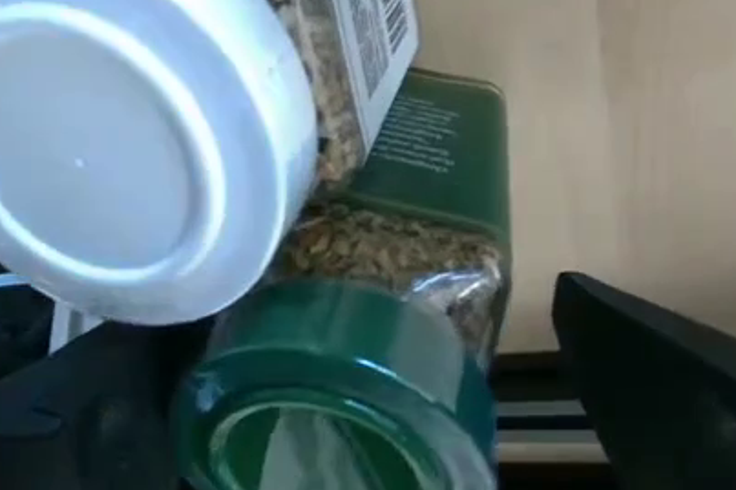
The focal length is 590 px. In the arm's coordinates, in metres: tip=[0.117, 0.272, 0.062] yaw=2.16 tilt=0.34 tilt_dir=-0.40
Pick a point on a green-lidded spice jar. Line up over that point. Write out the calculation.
Green-lidded spice jar: at (351, 394)
Where the gripper would land: (392, 293)
Gap right in the image ≈ 0.002 m
Gap up in the image ≈ 0.016 m (measured parallel to the ground, though from here the point appears below the landing spot)
Image right, in the arm's axes = (cos(yaw), sin(yaw)) = (cos(2.16), sin(2.16)) = (-0.556, 0.831)
Image up, in the arm's axes = (-sin(yaw), cos(yaw)) = (-0.831, -0.556)
Move = gap right · image right + gap up · image up = 0.002 · (-0.556, 0.831) + 0.016 · (-0.831, -0.556) = (-0.014, -0.007) m
Goal = tip + move = (0.117, 0.272) + (-0.014, -0.007) = (0.103, 0.265) m
Distance to move = √((-0.014)² + (-0.007)²) = 0.016 m
Lined up to begin with (within 0.02 m)? 0.016 < 0.02, so yes
